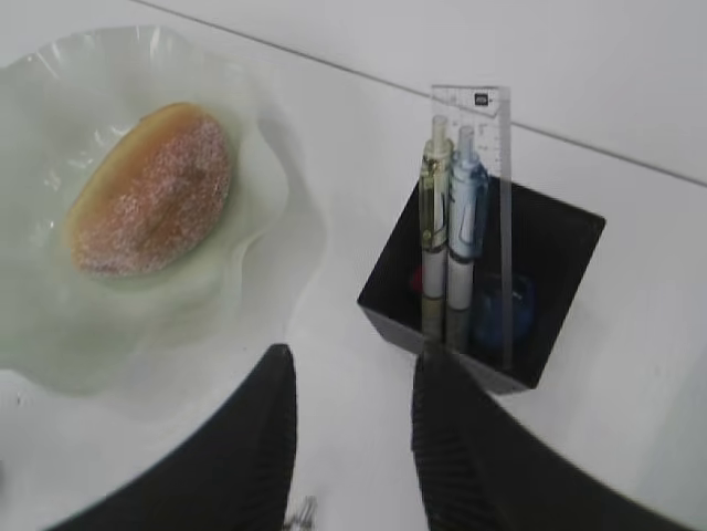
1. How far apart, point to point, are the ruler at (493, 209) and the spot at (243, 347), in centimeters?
17.0 centimeters
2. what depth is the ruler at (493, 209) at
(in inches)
8.9 inches
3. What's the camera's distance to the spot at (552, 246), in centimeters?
23.0 centimeters
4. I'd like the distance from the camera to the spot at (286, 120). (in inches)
14.2 inches
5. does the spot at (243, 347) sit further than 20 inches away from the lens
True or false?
false
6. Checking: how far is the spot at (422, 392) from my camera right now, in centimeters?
10.5 centimeters
